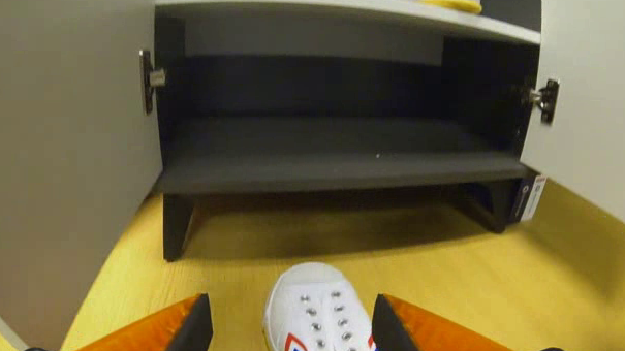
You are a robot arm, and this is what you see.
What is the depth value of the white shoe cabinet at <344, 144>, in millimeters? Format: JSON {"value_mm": 422}
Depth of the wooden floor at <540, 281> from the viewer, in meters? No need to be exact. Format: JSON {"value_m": 0.34}
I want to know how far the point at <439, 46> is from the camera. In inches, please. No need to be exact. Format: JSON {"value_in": 23}
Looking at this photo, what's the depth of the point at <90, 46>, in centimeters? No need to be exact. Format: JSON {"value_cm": 15}
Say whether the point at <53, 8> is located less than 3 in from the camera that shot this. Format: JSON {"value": false}
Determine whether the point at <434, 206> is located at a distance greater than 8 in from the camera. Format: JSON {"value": true}
